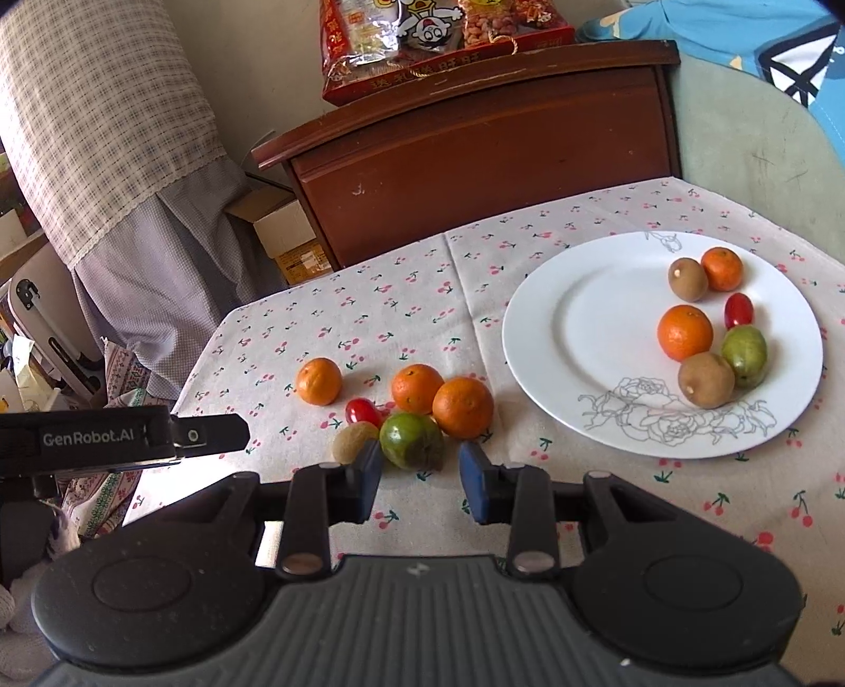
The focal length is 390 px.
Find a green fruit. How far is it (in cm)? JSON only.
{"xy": [412, 439], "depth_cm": 18.3}
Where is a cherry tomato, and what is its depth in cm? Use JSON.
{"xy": [359, 409], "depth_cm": 22.3}
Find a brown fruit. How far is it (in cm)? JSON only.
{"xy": [705, 375], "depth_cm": 13.9}
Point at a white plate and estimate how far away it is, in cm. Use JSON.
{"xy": [579, 330], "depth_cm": 22.4}
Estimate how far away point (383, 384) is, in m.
0.258
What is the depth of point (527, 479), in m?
0.088
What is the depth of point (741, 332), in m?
0.143
